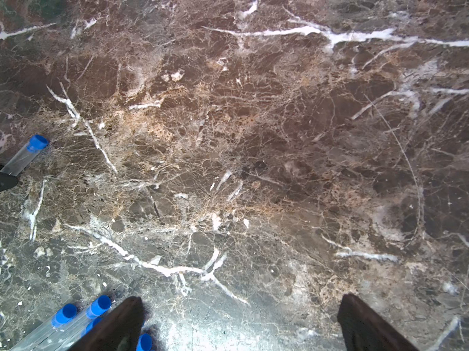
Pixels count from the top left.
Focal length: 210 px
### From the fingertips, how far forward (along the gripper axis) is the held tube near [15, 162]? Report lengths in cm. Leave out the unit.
17.9

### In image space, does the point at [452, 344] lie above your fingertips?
no

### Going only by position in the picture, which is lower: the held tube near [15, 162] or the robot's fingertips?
the robot's fingertips

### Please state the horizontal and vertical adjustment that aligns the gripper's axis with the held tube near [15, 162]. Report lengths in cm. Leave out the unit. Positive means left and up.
+28.0, +0.0

